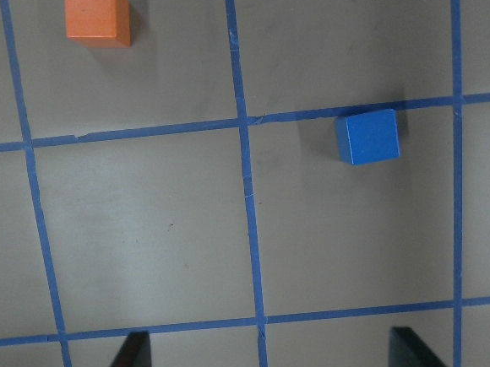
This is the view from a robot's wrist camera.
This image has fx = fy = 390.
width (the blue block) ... 6.0cm
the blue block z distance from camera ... 38.8cm
